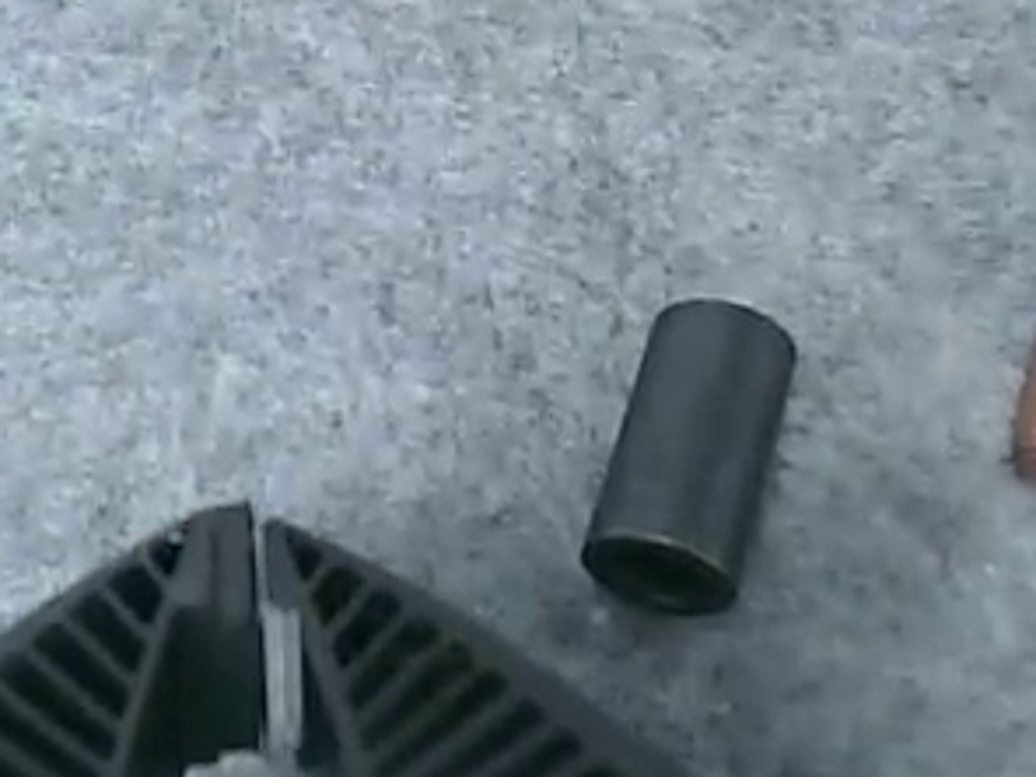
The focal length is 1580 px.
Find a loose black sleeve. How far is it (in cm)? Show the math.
Position in the image: (694, 456)
Endpoints: (648, 611), (741, 307)
Size in the image = √((741 − 648)² + (611 − 307)²) = 318 px
Real size ≈ 3.8 cm
Distance from the camera = focal length × real size / size in the image = 1580 × 3.8 / 318 = 18.9 cm
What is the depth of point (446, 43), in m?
0.234
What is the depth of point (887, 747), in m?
0.178
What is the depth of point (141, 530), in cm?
19.1
